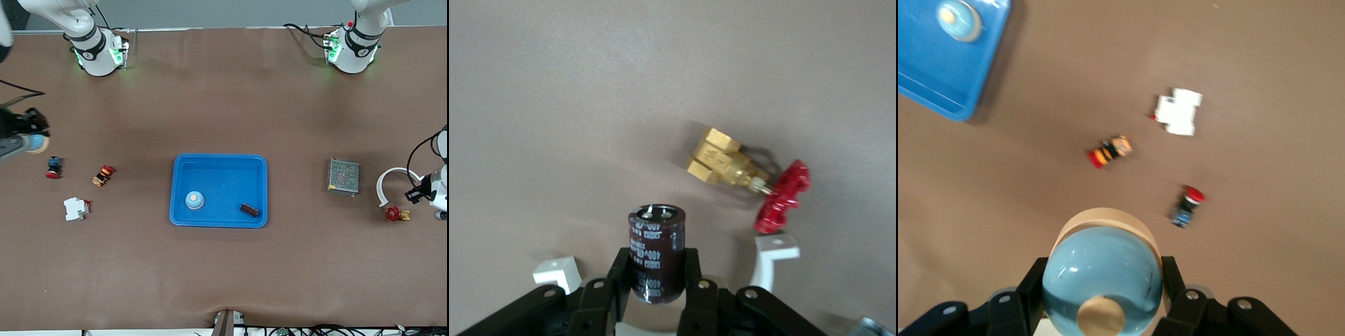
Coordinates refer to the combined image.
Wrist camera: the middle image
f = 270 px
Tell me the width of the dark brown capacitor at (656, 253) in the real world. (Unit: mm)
The dark brown capacitor at (656, 253): about 29 millimetres.
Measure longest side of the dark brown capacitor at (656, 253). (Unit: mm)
Around 52 millimetres long.
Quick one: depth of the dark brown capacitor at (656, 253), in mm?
Somewhere near 134 millimetres.
